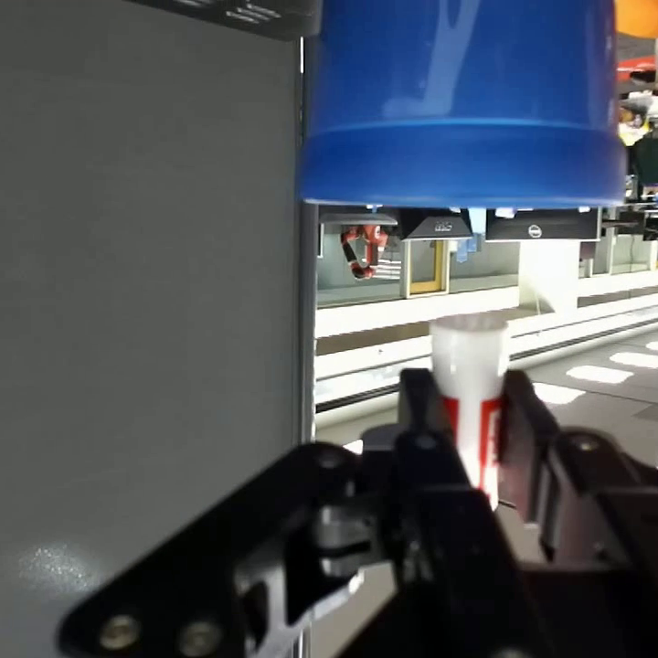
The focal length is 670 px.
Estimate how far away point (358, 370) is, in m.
5.051
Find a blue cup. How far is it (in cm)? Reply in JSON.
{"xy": [463, 117], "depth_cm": 14.7}
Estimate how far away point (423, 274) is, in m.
6.483
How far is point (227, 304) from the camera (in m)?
0.646
